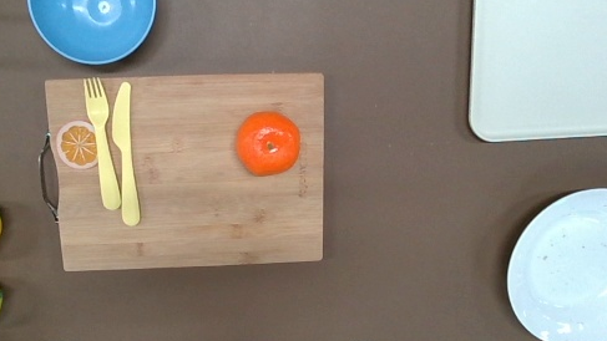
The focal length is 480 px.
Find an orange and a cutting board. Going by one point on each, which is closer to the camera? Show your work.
Orange: at (267, 141), depth ≈ 53.7 cm
Cutting board: at (208, 213), depth ≈ 60.7 cm
Compare the depths: 53.7 < 60.7
Closer to the camera: orange
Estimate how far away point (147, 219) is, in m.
0.603
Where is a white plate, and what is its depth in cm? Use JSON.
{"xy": [571, 278], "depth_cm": 66.3}
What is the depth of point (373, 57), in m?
0.597
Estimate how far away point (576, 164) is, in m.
0.637
